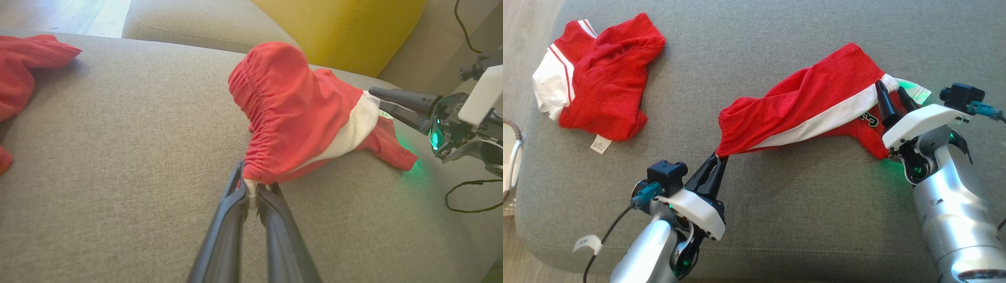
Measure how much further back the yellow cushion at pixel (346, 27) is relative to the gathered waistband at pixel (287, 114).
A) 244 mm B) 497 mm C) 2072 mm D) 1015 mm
B)
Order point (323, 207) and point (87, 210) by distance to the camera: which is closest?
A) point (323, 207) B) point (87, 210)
B)
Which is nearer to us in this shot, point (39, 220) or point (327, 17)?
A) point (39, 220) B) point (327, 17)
A)
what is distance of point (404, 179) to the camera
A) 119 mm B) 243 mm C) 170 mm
B)
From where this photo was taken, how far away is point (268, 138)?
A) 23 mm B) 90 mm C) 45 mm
B)
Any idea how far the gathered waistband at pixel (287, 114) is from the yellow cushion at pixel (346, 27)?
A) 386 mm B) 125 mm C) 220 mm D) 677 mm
D)
